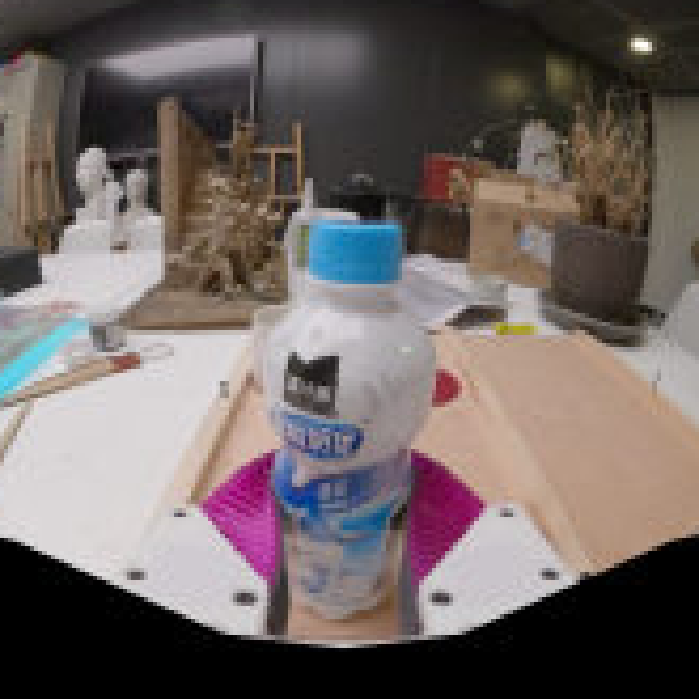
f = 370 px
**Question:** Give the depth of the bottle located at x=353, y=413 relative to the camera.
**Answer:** I'd estimate 3.6 inches.

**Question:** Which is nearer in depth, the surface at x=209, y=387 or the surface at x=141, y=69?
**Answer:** That would be the surface at x=209, y=387.

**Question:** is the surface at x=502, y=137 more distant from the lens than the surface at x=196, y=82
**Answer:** Yep

